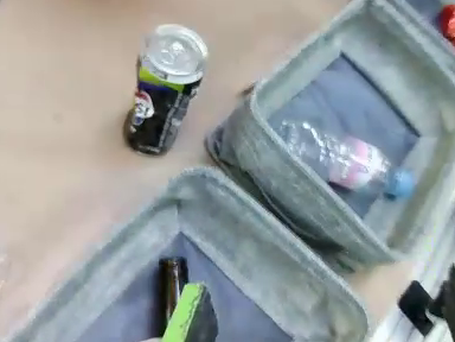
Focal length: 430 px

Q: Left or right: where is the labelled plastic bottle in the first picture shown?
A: right
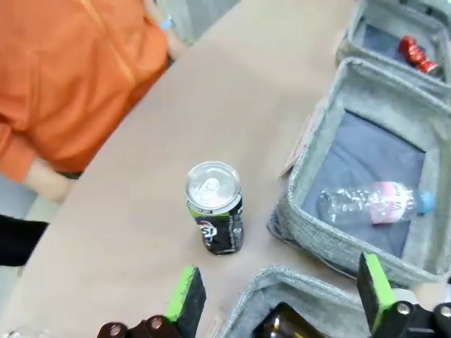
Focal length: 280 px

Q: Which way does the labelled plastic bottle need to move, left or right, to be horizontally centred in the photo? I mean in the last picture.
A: left
